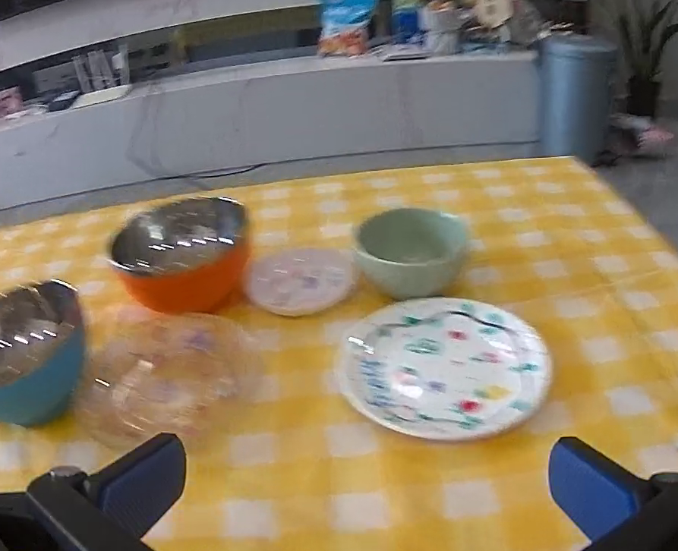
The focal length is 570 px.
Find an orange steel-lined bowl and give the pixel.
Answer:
(181, 261)

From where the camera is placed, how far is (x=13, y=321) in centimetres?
40.7

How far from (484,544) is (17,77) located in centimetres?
224.5

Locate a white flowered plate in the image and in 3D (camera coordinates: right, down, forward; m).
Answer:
[446,366], at (0.074, 0.063, 0.389)

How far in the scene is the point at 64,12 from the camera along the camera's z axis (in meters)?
1.727

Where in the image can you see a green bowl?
[411,253]

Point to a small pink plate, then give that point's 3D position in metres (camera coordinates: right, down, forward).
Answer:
(301,279), at (-0.033, 0.004, 0.504)

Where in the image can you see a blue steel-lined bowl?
[22, 360]

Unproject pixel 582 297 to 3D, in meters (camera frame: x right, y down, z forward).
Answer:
(0.204, 0.017, 0.448)

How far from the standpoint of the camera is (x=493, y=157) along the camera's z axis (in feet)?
5.767

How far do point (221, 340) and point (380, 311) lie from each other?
12.5 centimetres

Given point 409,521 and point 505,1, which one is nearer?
point 409,521

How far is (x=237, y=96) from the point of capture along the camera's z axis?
1.726m

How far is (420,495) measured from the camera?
12.06 inches

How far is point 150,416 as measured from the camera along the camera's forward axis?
1.240 ft

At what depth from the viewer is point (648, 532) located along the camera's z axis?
0.067 meters

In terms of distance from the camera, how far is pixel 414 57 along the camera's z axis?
1.734 m

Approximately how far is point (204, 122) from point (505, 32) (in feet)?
3.437

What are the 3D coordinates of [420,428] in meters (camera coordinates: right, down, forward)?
(0.049, 0.093, 0.335)

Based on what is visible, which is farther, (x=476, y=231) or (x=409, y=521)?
(x=476, y=231)

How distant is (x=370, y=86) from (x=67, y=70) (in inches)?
44.06

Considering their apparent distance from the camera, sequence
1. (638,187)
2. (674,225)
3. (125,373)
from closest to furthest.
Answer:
(125,373) < (674,225) < (638,187)

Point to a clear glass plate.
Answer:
[170, 378]
